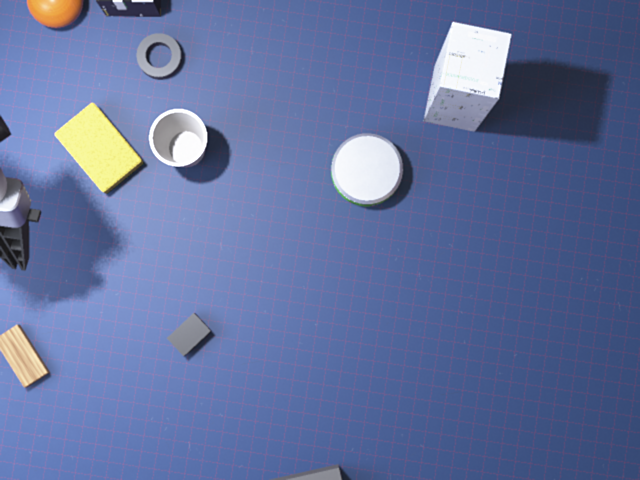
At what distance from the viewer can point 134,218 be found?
1533mm

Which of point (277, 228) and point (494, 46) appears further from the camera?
point (277, 228)

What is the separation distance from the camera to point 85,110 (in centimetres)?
151.6

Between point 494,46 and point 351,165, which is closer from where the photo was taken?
point 494,46

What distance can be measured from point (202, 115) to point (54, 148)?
185 mm

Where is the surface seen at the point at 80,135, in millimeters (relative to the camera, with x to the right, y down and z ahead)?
(-287, -125, 1513)

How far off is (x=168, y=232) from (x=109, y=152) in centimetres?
11.9

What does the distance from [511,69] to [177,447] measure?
0.612 metres

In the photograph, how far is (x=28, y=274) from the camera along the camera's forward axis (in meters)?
1.528

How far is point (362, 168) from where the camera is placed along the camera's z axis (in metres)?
1.502

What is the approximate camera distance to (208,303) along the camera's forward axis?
1525 mm

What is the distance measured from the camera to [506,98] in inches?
60.79

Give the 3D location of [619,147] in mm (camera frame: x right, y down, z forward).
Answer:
(365, -113, 1539)

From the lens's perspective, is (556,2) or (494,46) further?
(556,2)

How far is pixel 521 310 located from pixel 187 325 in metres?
0.402

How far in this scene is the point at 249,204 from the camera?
60.40 inches

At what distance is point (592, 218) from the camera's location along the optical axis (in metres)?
1.532
